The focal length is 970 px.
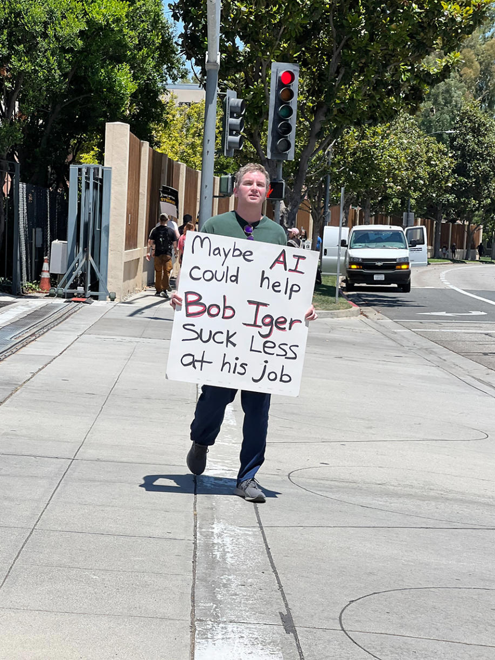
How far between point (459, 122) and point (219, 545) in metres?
75.2

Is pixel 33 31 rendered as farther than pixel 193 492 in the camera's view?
Yes

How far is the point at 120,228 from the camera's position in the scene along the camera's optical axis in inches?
799

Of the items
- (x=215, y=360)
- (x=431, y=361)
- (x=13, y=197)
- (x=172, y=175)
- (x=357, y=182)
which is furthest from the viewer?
(x=357, y=182)

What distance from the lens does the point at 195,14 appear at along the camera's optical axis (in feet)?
80.2

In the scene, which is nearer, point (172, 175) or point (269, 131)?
point (269, 131)

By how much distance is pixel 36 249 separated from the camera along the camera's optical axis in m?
21.8

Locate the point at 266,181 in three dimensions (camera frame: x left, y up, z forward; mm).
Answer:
(-116, 894, 5855)

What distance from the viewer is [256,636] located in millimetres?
3853

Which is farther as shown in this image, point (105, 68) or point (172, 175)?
point (172, 175)

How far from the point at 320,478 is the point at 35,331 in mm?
7752

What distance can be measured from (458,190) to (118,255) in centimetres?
6078

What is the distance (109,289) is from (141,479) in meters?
14.2

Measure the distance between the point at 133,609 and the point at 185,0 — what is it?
23.0m

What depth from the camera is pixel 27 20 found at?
20359 millimetres

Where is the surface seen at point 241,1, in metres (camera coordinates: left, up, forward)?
(0.14, 7.92, 23.51)

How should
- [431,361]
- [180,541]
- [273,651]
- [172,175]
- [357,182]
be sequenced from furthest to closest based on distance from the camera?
[357,182] > [172,175] > [431,361] > [180,541] > [273,651]

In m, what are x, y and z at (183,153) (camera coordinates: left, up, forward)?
(3.92, 10.80, 59.69)

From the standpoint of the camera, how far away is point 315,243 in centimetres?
3817

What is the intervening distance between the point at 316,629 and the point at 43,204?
1903 centimetres

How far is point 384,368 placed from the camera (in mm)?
13728

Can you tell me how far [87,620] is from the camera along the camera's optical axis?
387 centimetres

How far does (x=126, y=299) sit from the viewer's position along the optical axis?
68.4 ft
